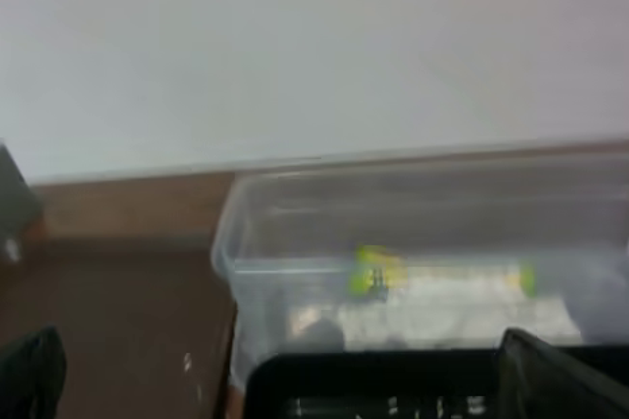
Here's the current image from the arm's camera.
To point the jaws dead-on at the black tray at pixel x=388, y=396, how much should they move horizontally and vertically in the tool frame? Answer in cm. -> Right 7.1 cm, down 15.2 cm.
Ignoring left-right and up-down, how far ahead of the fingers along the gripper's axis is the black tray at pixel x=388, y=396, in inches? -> 5.1 in.
